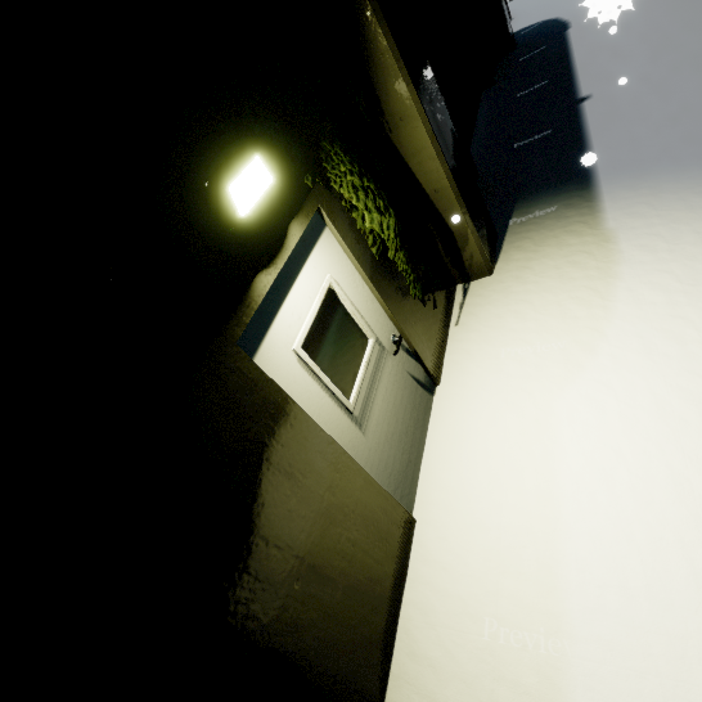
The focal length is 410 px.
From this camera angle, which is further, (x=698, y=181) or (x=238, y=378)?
(x=698, y=181)

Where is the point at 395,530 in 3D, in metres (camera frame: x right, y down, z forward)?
(0.36, 1.47, 3.39)

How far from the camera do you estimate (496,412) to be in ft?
13.1

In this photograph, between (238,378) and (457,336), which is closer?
(238,378)

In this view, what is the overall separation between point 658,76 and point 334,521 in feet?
27.4

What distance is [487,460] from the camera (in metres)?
3.71

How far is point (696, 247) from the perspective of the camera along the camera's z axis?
13.2 ft

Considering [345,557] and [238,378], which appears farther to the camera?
[345,557]

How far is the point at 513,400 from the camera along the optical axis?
3992mm

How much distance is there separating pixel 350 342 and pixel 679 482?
254 cm

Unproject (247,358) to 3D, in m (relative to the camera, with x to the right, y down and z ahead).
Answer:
(-0.61, 0.04, 2.40)

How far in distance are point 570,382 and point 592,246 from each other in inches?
78.0

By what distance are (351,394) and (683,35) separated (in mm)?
8836

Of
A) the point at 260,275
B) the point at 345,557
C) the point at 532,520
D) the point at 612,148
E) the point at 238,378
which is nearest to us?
the point at 238,378

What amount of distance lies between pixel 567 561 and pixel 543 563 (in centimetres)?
16

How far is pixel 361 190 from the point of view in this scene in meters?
3.60

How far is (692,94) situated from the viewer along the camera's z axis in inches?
226

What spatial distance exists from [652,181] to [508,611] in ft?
16.7

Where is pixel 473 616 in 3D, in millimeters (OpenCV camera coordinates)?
(877, 1907, 2974)

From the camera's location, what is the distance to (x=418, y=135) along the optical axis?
4.34 m

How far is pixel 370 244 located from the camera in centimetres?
383

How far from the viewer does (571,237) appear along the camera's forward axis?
5094mm

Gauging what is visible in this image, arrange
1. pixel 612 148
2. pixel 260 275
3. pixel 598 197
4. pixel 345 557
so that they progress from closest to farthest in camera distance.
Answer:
1. pixel 260 275
2. pixel 345 557
3. pixel 598 197
4. pixel 612 148
